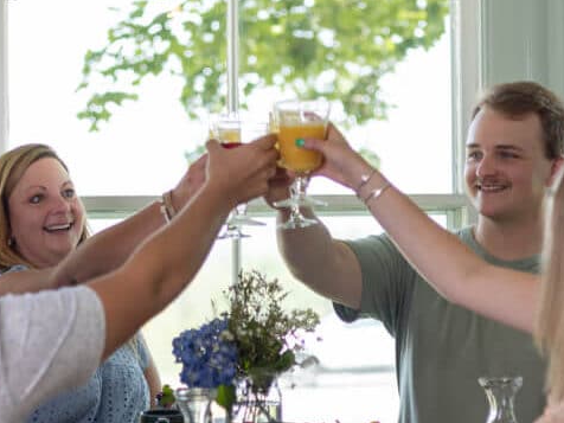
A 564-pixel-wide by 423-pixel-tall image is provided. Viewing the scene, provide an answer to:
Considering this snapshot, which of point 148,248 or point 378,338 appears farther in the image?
point 378,338

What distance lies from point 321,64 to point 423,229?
1.75 m

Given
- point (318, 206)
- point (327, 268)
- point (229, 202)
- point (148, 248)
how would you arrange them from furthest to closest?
point (318, 206)
point (327, 268)
point (229, 202)
point (148, 248)

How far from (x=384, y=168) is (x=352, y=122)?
0.58ft

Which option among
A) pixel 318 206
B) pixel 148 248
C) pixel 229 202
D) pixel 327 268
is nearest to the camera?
pixel 148 248

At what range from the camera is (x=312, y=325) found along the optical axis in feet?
7.10

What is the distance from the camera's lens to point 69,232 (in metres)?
3.09

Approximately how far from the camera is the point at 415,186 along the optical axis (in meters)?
3.86

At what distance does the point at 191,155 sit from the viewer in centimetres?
380

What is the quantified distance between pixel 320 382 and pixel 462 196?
727 millimetres

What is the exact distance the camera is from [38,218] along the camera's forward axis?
305 cm

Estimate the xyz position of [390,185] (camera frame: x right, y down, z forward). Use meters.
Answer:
(0.20, -0.05, 2.25)

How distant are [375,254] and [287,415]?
1.19 meters

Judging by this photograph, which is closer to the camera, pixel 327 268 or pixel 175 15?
pixel 327 268

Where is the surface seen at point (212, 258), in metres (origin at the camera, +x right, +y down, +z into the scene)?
(-0.21, 0.15, 3.75)

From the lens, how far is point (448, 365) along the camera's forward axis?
2.71 metres

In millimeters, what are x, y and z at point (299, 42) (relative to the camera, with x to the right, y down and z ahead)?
(53, -529, 3829)

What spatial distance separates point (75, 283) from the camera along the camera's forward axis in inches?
95.5

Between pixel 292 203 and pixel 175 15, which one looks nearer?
pixel 292 203

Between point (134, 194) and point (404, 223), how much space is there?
67.5 inches

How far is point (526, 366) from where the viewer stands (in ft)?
8.78

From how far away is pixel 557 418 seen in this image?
1577 mm

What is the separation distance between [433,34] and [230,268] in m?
0.98
